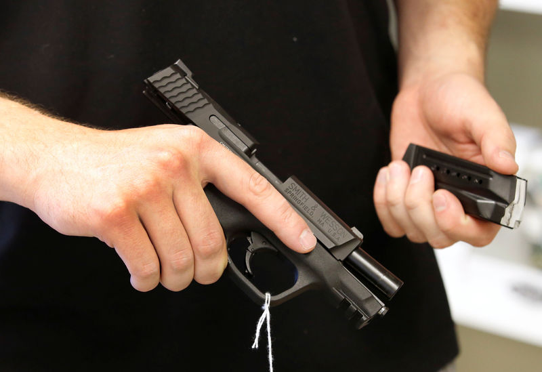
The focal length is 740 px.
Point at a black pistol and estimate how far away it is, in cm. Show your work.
Pixel: (255, 238)
Opposite edges: (152, 76), (369, 320)
Size in the image = √((369 − 152)² + (320 − 76)²) = 327 px
Actual size ≈ 19.3 cm
Depth = focal length × actual size / size in the image = 740 × 19.3 / 327 = 43.7 cm
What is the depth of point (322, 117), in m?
0.511
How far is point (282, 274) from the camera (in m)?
0.495
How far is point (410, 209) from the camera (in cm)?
49.4
